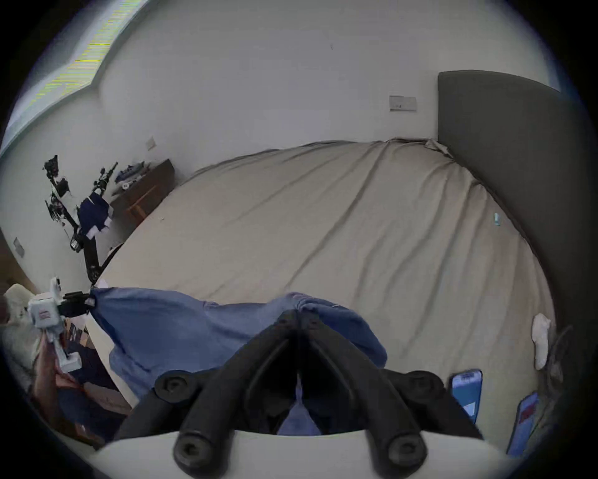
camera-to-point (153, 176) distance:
120cm
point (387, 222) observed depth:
44cm
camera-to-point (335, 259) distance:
39cm
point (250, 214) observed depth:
61cm
